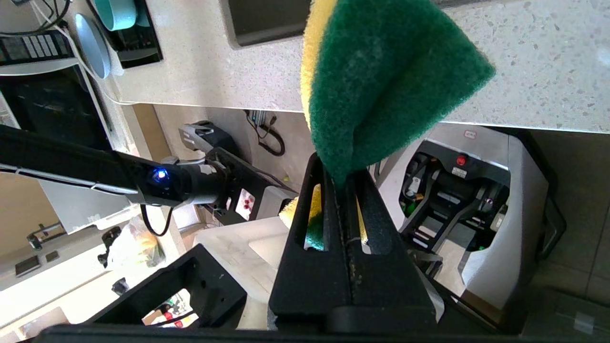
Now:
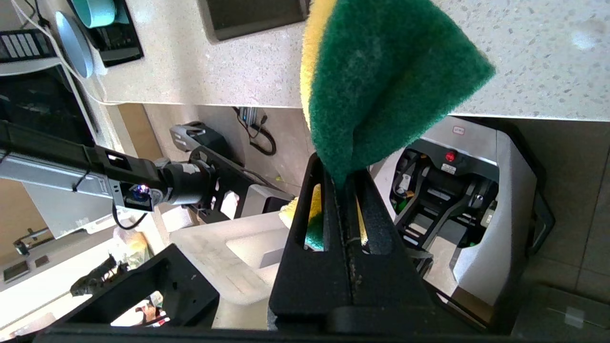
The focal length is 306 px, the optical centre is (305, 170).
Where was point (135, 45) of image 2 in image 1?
[153, 47]
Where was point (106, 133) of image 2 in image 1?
[119, 132]
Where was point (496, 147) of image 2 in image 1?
[507, 152]
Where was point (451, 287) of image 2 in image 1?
[458, 290]
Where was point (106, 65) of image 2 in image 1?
[123, 66]
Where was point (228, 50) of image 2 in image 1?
[249, 55]
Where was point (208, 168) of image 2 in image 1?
[224, 169]
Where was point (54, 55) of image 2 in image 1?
[72, 56]
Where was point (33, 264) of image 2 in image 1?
[44, 259]
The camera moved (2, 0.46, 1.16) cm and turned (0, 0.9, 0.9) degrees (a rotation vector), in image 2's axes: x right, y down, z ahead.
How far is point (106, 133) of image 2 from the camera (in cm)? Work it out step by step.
In image 1: (119, 132)
Lens distortion: small
Corrected for the turn = (119, 132) rotated by (0, -0.9, -0.9) degrees = (112, 135)
Parallax in x = 112 - 106 = 6 px, too small to triangulate
Depth by eye: about 119.9 cm
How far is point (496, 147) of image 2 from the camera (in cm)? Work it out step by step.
In image 1: (507, 152)
Lens distortion: small
Corrected for the turn = (507, 152) rotated by (0, -0.9, -0.9) degrees = (500, 149)
Parallax in x = 500 - 496 = 4 px, too small to triangulate
Depth by eye: about 81.4 cm
